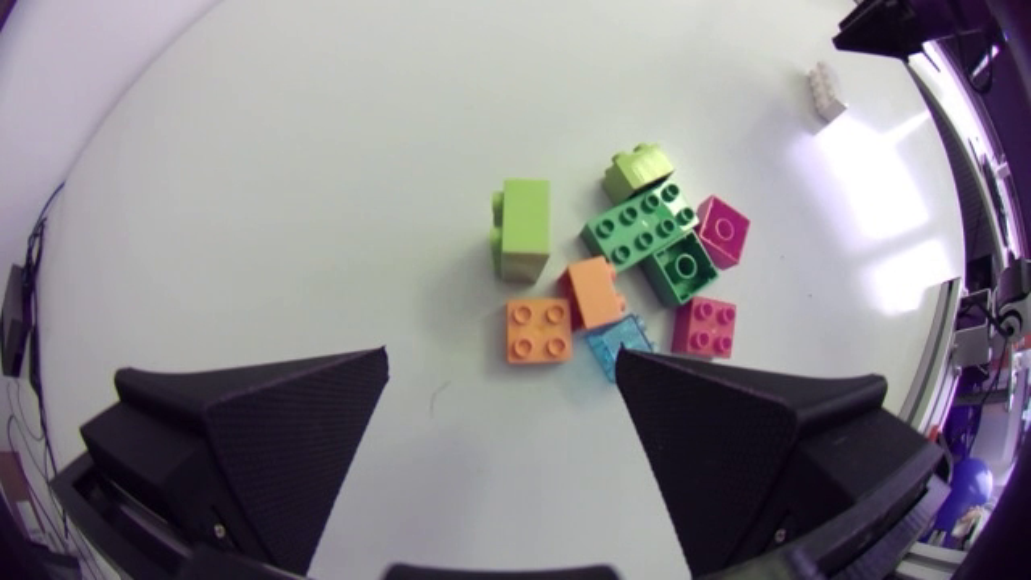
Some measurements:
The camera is 19.7 cm above the tabletop.
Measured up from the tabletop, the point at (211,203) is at 0.0 cm.
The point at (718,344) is 2.2 cm above the tabletop.
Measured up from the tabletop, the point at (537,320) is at 2.0 cm.
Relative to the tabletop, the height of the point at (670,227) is 2.0 cm.
